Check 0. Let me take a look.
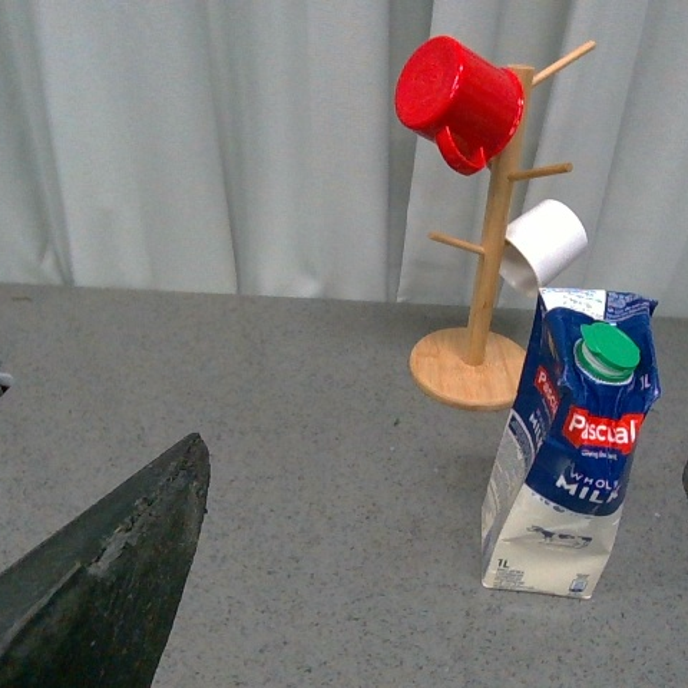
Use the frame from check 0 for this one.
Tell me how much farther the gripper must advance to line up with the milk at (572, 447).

About 0.148 m along the axis.

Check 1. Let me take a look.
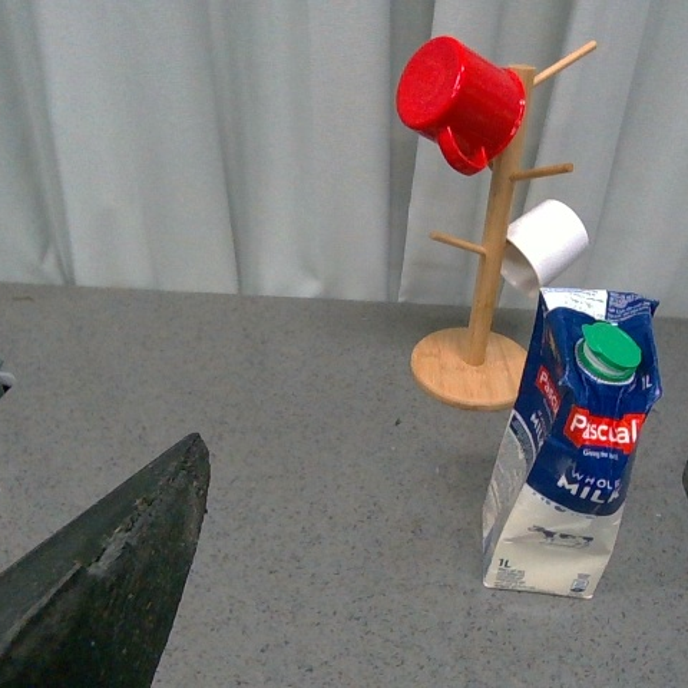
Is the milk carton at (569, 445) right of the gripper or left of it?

Right.

